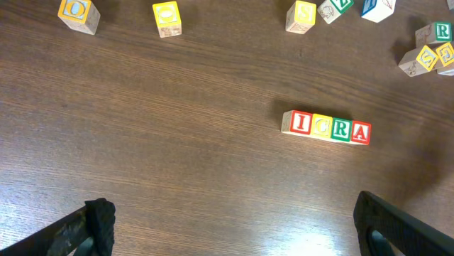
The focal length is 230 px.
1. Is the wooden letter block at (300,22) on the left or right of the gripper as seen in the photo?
right
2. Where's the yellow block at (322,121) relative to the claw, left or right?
right
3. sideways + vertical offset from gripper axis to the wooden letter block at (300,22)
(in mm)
102 mm to the right, 64 mm up
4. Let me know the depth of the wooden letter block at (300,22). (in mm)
317 mm
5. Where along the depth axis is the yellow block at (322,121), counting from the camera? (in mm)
316 mm
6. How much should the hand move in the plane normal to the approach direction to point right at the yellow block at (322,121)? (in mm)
131 mm to the right, 58 mm down
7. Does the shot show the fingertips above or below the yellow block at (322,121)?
below
